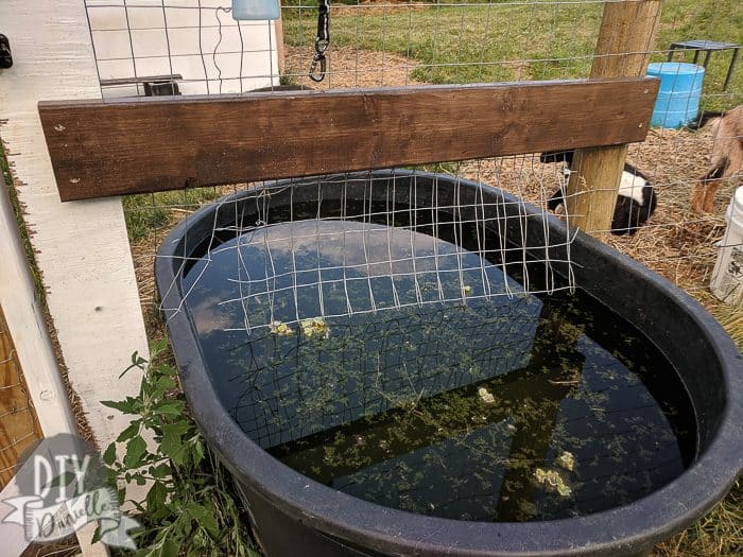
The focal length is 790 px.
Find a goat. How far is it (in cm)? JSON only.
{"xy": [626, 195], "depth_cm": 267.0}
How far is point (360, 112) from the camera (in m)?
1.561
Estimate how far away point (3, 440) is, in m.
1.569
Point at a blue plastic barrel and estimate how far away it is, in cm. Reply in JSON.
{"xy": [676, 92], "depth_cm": 372.2}
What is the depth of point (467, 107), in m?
1.633
